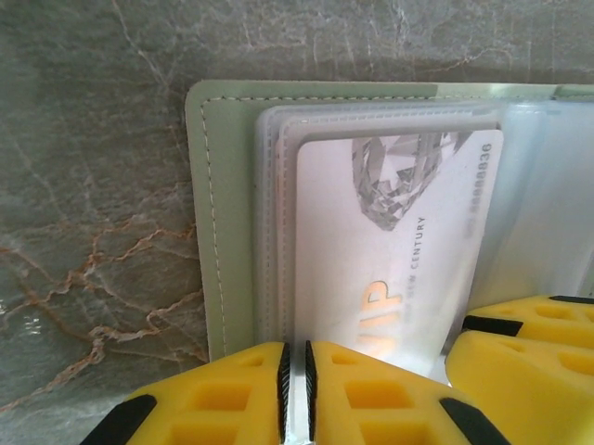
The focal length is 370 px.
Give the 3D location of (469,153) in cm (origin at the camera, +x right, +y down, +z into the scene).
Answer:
(4.2, -1.7, 8.7)

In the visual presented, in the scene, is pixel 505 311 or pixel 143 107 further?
pixel 505 311

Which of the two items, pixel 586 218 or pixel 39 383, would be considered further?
pixel 586 218

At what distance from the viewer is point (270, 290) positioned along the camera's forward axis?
0.09 meters

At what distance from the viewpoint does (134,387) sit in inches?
3.52

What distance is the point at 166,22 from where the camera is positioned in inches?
2.65

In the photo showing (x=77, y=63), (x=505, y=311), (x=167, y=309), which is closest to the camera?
(x=77, y=63)

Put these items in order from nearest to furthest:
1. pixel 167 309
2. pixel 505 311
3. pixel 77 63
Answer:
pixel 77 63
pixel 167 309
pixel 505 311

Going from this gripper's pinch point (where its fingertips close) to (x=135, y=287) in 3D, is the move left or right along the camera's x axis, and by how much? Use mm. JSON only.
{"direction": "left", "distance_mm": 36}

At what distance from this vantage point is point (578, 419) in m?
0.08

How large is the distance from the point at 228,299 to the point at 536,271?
106mm

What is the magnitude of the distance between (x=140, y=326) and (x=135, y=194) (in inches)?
1.26

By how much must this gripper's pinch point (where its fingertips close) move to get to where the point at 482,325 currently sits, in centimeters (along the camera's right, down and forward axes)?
(5.7, -0.3, 1.8)

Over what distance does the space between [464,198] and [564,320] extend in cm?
5.3

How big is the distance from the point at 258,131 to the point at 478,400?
0.09 m

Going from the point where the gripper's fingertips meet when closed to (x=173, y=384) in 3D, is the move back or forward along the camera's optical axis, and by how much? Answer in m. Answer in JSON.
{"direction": "back", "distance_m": 0.026}

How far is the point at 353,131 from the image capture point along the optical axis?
0.257 feet

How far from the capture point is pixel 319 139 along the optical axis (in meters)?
0.08

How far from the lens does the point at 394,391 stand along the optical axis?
6.9 centimetres

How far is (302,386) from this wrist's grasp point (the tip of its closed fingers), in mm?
10

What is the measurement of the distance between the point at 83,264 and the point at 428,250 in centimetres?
8.1

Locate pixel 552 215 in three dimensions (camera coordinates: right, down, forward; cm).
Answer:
(8.5, -0.3, 11.8)

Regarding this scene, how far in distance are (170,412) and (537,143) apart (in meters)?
0.12

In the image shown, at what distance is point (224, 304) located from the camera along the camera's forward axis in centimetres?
9.1

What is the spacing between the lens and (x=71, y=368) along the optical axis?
82 millimetres

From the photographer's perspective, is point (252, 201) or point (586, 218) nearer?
point (252, 201)

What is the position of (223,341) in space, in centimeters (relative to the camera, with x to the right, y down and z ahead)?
(-1.8, 3.1, 9.5)
